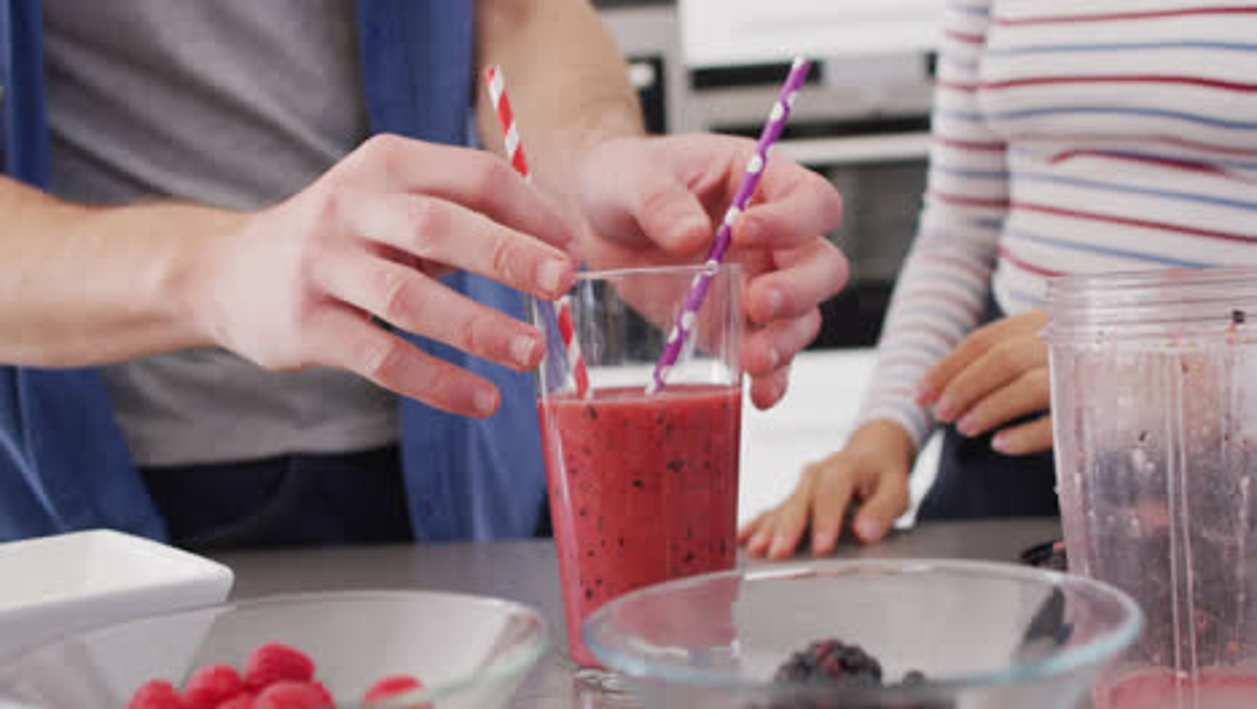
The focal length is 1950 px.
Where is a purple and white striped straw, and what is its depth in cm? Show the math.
Pixel: (729, 224)
Endpoints: (651, 393), (804, 60)
Span in the image = sqrt((804 - 651)**2 + (393 - 60)**2) = 366 px
True span ~ 14.3 cm
Distance = focal length * true span / span in the image = 1950 * 14.3 / 366 = 76.2 cm
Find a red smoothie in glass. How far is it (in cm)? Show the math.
Pixel: (640, 490)
Endpoints: (568, 643), (691, 385)
Span in the image = sqrt((691 - 568)**2 + (643 - 385)**2) = 286 px
True span ~ 11.1 cm
Distance = focal length * true span / span in the image = 1950 * 11.1 / 286 = 75.7 cm
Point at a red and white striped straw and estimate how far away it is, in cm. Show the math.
Pixel: (527, 175)
Endpoints: (490, 68), (586, 396)
Span in the image = sqrt((586 - 490)**2 + (396 - 68)**2) = 342 px
True span ~ 13.3 cm
Distance = focal length * true span / span in the image = 1950 * 13.3 / 342 = 75.8 cm
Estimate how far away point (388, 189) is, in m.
0.767
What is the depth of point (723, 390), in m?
0.769
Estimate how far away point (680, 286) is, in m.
0.754
